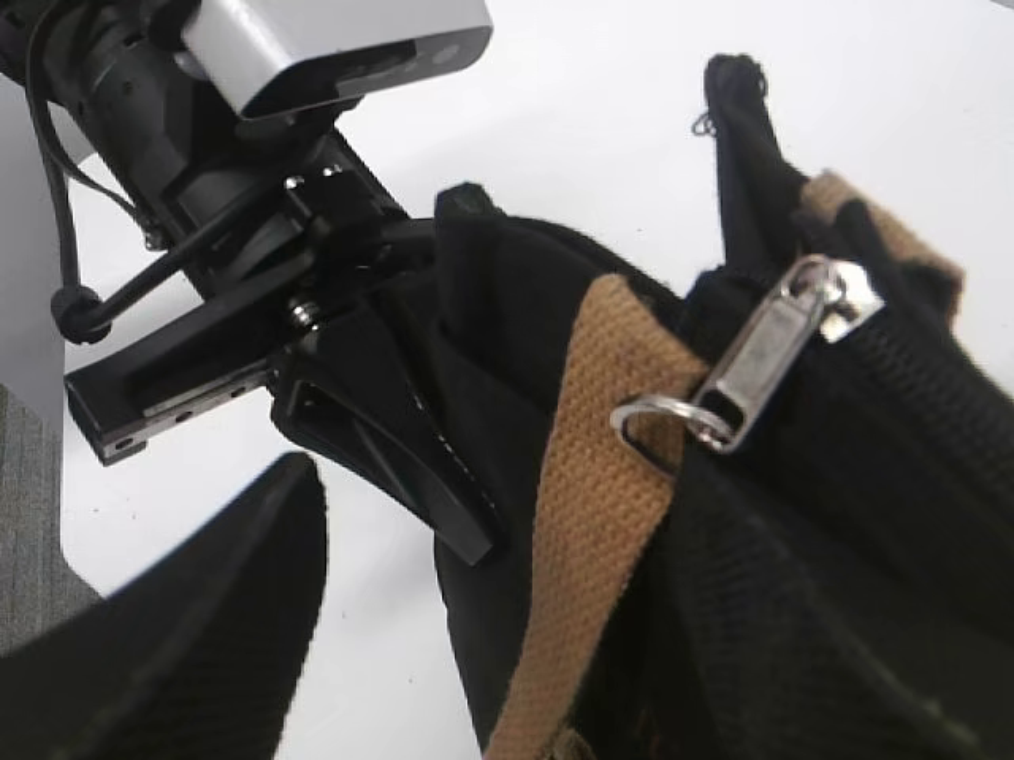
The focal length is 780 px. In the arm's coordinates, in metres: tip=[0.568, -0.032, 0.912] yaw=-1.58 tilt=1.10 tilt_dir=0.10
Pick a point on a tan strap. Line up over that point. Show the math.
Tan strap: at (596, 474)
Spot straight below the gripper: (557, 628)
Offset right in the picture ≈ 0.013 m
Offset up in the picture ≈ 0.021 m
Picture right, in the arm's axes = (cos(yaw), sin(yaw)) = (cos(-1.58), sin(-1.58)) = (-0.009, -1.000)
Picture up, in the arm's axes = (-sin(yaw), cos(yaw)) = (1.000, -0.009)
Move = offset right × picture right + offset up × picture up = 0.013 × (-0.009, -1.000) + 0.021 × (1.000, -0.009) = (0.021, -0.013) m
New position = tip + move = (0.568, -0.032) + (0.021, -0.013) = (0.589, -0.045) m
Length of the move = √(0.021² + (-0.013)²) = 0.025 m
Already lined up (within 0.02 m)? 0.025 ≥ 0.02, so no
